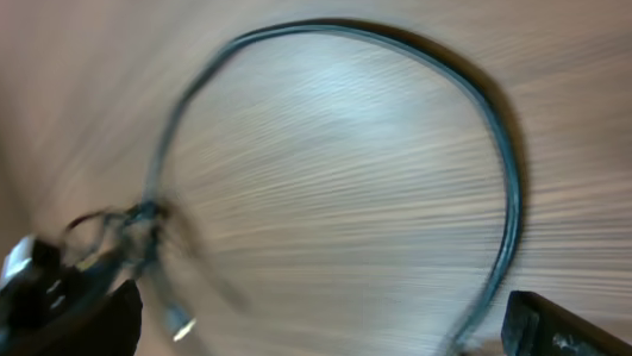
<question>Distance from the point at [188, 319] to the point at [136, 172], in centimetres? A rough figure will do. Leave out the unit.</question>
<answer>15</answer>
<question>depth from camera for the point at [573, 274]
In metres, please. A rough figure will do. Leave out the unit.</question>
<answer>0.14</answer>
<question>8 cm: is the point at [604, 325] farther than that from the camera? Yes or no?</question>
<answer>Yes.</answer>
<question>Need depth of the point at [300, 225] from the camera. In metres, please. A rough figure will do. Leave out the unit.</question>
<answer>0.23</answer>
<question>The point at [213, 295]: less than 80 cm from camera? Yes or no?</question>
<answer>Yes.</answer>
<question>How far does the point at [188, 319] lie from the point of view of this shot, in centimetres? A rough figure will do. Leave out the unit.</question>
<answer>39</answer>
